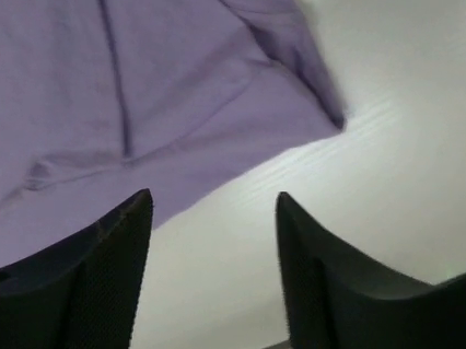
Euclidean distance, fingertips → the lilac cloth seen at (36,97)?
Distance is 20.3 centimeters.
